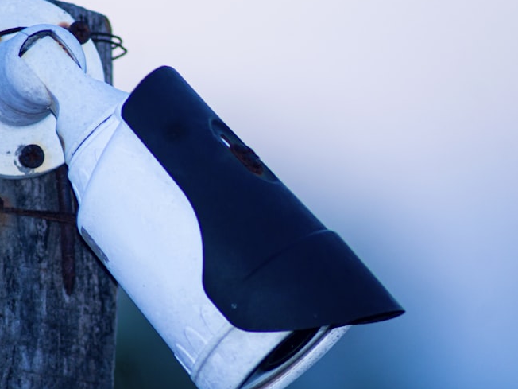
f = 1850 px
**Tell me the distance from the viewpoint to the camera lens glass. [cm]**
Roughly 66.4 centimeters.

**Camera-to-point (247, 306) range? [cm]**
Roughly 63.5 centimeters.

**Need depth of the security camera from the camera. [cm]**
Roughly 65.9 centimeters.

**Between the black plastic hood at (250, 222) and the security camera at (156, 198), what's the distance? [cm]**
Roughly 3.7 centimeters.

